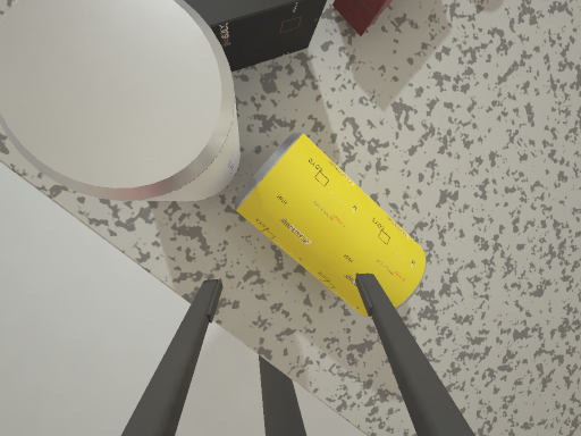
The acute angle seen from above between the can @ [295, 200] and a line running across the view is 41°.
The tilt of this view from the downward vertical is 11°.
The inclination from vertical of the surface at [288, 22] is 0°.
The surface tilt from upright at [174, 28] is 90°.
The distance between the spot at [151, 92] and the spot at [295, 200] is 8 centimeters.
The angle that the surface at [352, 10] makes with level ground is 90°.
